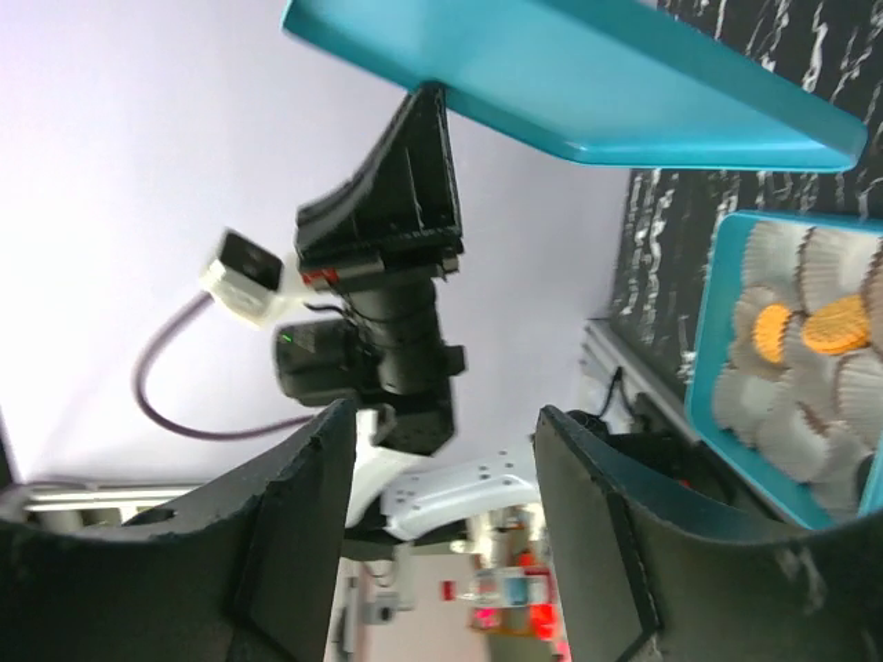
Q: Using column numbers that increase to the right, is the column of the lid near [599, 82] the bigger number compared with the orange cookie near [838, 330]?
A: No
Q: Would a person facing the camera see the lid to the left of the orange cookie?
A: No
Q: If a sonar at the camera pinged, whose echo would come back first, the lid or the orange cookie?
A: The lid
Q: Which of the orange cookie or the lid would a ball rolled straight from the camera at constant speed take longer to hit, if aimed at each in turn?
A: The orange cookie
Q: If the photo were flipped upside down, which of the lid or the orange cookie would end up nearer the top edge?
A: The orange cookie
